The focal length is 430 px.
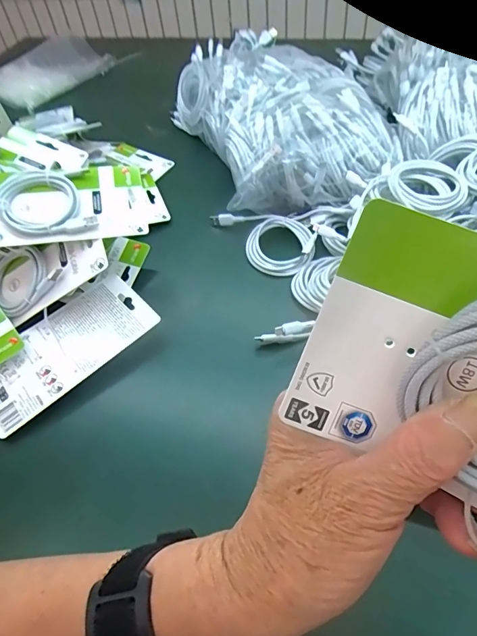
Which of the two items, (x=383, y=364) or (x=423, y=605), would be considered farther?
(x=423, y=605)

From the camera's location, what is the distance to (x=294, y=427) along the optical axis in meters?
0.191

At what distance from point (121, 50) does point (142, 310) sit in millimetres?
596

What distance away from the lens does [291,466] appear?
7.17 inches

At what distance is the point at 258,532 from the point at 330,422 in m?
0.055

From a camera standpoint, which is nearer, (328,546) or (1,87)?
(328,546)

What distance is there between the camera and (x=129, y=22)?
118.8cm

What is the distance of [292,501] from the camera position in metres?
0.176

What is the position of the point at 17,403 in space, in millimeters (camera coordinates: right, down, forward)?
(-210, 81, 410)

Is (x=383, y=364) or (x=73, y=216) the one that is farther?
(x=73, y=216)

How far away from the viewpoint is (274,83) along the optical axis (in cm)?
52.8

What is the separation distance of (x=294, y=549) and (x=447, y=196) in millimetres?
384

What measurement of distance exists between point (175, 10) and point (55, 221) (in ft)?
3.410

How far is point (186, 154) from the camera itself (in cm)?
66.0

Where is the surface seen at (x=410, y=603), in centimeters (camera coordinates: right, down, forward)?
(11.3, 18.8, 28.5)

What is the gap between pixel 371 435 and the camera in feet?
0.614

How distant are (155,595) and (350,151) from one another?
454 millimetres

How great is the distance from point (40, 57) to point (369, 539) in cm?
89.1

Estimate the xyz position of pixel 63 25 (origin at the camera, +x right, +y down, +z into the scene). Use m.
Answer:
(-0.472, -0.792, 1.172)

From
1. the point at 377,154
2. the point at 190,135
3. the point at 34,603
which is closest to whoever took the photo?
the point at 34,603

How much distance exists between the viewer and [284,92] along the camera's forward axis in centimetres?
52.0

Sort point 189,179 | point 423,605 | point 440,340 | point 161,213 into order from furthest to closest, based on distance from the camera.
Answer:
point 189,179 > point 161,213 > point 423,605 > point 440,340

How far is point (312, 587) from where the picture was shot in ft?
0.544
